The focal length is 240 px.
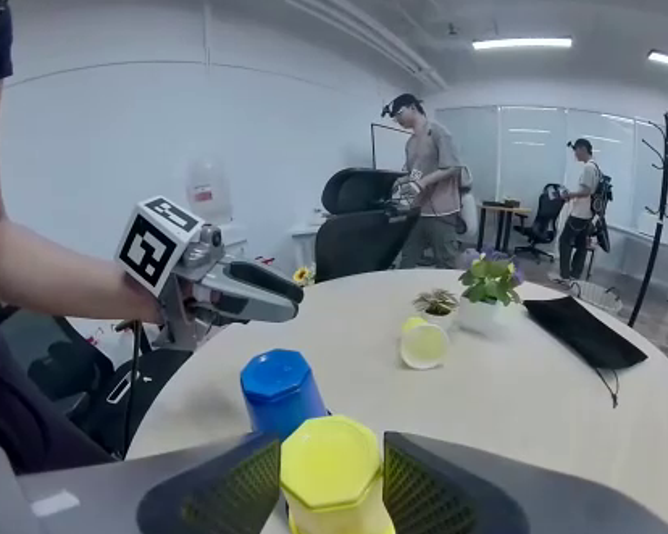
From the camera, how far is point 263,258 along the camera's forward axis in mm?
2050

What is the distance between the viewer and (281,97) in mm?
2068

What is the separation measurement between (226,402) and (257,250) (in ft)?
5.902

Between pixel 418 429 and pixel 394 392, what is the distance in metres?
0.067

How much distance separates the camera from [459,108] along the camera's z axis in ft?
11.982

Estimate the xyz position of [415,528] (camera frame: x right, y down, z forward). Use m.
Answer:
(0.033, 0.100, 0.059)

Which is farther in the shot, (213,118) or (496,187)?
(496,187)

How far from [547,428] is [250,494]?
1.136ft

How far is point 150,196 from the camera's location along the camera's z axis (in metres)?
1.401

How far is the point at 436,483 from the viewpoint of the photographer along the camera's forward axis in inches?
2.24

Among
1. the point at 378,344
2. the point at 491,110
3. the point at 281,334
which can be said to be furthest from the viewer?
the point at 491,110

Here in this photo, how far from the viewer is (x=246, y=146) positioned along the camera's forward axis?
1880 mm

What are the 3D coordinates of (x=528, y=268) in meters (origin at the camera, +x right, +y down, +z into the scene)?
(2.593, -0.075, 2.789)

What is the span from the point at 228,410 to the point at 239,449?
0.895 ft

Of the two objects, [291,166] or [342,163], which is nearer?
[291,166]

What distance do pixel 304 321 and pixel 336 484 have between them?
440mm

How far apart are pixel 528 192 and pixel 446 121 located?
71.18 inches

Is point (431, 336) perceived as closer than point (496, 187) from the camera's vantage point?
Yes

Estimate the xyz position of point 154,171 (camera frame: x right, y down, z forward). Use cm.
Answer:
(-117.6, -67.6, 140.3)

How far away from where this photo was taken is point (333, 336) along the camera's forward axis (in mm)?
452

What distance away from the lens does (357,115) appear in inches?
111.89

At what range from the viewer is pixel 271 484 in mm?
82

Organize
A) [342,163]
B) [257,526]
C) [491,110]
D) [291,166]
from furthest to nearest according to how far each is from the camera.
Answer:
[491,110]
[342,163]
[291,166]
[257,526]
